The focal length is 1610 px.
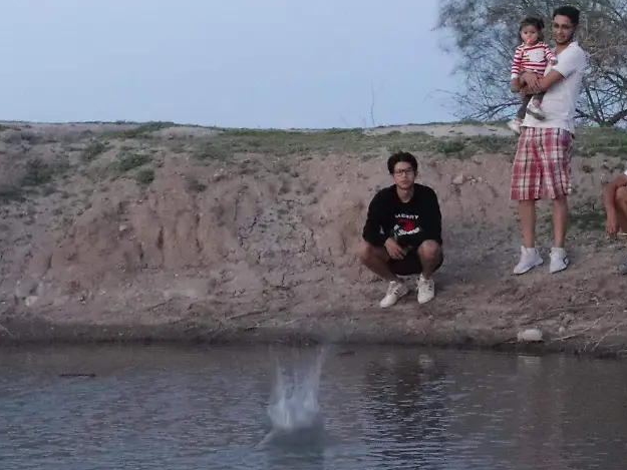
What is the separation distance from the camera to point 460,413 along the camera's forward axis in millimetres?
8659

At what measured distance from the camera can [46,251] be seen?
14.1m

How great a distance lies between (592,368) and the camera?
34.1 feet

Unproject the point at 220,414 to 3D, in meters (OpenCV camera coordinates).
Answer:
(-0.49, 0.97, 8.90)

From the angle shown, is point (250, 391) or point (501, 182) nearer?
point (250, 391)

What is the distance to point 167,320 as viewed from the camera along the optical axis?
13.0m

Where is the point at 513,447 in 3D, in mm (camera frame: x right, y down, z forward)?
(943, 1009, 7630)

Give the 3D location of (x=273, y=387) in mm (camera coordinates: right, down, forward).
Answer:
(-233, 913, 9831)

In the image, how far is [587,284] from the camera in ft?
39.6

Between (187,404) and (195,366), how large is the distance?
5.89 ft

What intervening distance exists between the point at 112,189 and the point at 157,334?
2196mm

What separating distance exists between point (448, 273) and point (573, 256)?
1.00m

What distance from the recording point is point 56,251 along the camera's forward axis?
46.0ft

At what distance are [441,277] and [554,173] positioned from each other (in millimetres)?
1297

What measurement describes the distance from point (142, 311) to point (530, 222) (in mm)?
3180

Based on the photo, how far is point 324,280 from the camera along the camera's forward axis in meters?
13.1

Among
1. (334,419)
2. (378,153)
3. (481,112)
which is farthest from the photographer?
(481,112)

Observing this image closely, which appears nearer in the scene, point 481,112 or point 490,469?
point 490,469

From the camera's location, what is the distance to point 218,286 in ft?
43.7

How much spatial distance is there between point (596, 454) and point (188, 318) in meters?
6.00

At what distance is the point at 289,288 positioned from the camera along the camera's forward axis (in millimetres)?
13068

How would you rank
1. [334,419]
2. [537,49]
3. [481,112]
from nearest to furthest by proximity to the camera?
1. [334,419]
2. [537,49]
3. [481,112]
